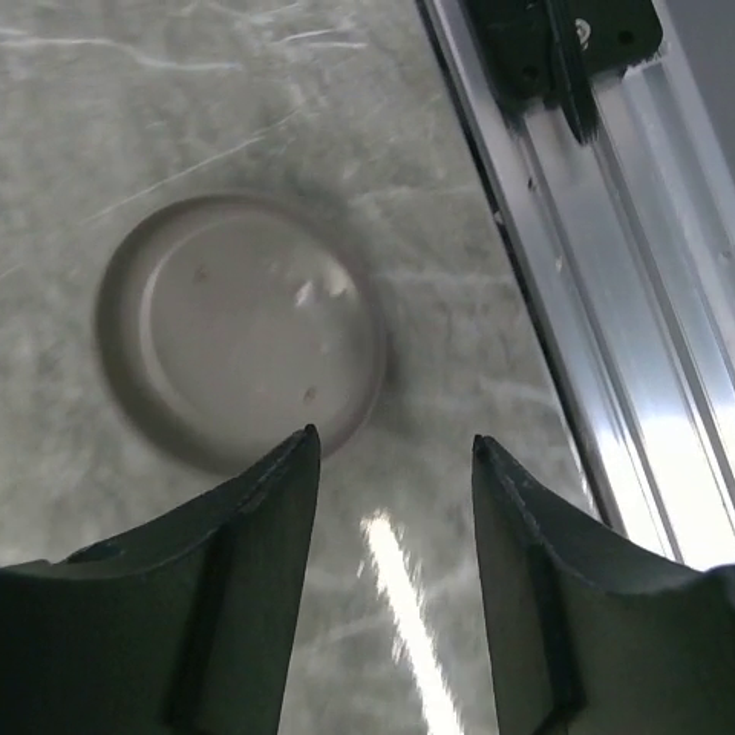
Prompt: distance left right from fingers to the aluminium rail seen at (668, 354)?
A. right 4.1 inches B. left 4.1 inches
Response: A

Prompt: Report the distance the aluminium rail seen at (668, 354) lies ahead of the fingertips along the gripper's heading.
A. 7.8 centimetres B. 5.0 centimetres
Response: A

